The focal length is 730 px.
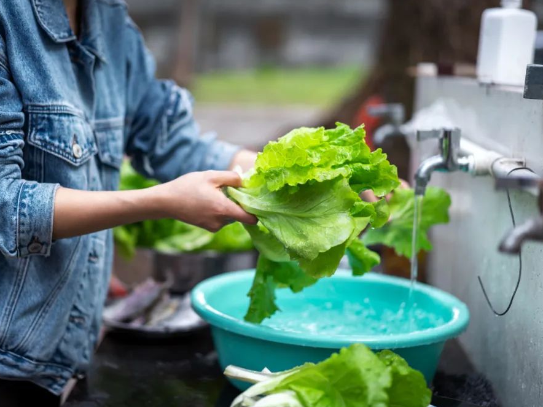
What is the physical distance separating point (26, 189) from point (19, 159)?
0.38ft

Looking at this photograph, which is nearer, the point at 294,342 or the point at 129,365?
the point at 294,342

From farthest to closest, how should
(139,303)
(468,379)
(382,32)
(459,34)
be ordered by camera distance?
1. (382,32)
2. (459,34)
3. (139,303)
4. (468,379)

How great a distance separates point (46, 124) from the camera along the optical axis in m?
2.04

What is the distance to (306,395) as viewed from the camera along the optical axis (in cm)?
153

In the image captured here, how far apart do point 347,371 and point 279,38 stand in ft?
64.9

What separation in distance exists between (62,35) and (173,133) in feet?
2.34

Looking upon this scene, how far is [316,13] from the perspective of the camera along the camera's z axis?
20.6 meters

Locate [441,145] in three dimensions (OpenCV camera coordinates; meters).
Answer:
(0.51, -0.18, 2.21)

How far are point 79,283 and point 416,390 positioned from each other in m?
1.12

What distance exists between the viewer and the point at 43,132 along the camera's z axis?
204 centimetres

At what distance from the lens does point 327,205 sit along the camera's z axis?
5.79ft

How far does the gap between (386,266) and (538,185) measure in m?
1.82

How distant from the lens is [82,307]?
7.52ft

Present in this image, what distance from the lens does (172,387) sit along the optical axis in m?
2.23

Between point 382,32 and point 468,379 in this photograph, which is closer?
point 468,379

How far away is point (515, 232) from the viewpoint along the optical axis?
1327mm

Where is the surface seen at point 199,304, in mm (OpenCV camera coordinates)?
(-217, 307, 2211)

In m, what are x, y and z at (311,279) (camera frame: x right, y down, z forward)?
(0.12, 0.23, 2.18)

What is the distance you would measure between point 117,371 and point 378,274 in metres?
0.98

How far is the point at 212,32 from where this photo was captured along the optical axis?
2038 cm

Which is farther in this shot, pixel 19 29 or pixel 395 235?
pixel 395 235

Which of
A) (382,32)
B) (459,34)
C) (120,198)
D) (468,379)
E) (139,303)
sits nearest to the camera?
(120,198)
